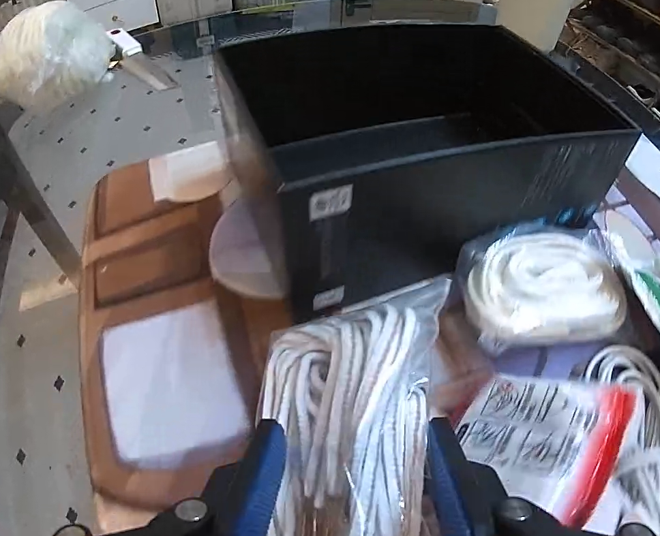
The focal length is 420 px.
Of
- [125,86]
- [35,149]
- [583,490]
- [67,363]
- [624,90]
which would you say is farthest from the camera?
[125,86]

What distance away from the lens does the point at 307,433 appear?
0.119 metres

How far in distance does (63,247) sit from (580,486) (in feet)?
1.861

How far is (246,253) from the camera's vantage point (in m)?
0.191

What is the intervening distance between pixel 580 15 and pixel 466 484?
76.21 inches

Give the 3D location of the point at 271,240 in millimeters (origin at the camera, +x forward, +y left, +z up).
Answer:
(148, 21, 10)

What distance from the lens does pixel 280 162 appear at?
0.738 feet

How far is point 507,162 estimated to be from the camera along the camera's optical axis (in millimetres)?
137

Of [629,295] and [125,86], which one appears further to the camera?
[125,86]

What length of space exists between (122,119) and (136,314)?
1.127 m

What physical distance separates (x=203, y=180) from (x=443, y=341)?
6.04 inches

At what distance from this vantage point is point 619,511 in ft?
0.319

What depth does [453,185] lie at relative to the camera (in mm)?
137

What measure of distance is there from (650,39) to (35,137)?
2175 millimetres

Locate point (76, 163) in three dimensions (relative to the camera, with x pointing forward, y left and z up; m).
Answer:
(0.949, 0.675, 0.299)

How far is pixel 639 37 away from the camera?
1088 mm

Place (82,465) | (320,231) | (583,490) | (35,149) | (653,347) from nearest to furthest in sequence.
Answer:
(583,490)
(320,231)
(653,347)
(82,465)
(35,149)

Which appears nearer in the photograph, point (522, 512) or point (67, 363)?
point (522, 512)

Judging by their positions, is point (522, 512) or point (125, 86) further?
point (125, 86)

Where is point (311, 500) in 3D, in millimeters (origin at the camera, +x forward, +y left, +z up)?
(107, 6, -66)

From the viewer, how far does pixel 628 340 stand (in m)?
0.159

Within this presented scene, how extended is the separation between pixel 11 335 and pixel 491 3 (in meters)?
2.356

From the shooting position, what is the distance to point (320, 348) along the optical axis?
136mm
